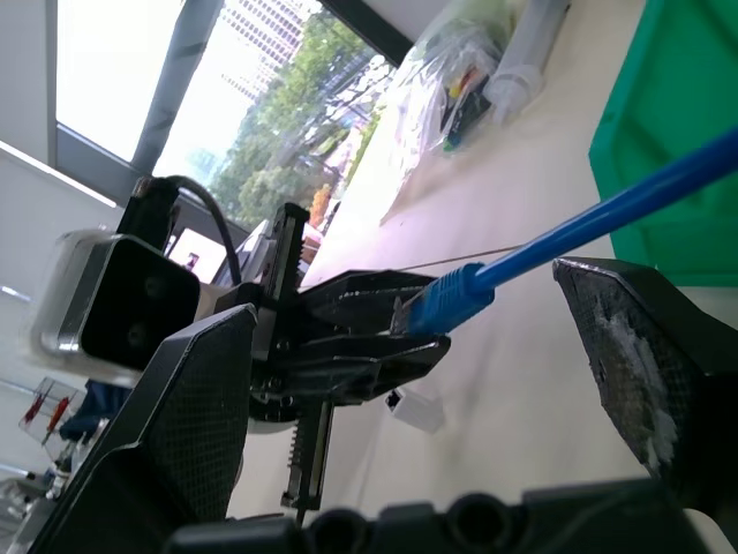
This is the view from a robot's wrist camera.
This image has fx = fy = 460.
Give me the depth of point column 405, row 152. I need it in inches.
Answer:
Estimated at 22.1 in.
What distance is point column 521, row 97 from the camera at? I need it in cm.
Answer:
I'd estimate 42.7 cm.
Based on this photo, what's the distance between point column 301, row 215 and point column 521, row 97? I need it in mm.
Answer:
313 mm
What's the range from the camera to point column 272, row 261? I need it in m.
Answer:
Maybe 0.198 m.
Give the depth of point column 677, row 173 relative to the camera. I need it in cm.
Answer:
About 8.0 cm from the camera.
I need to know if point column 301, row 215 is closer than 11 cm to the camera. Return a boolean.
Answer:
False
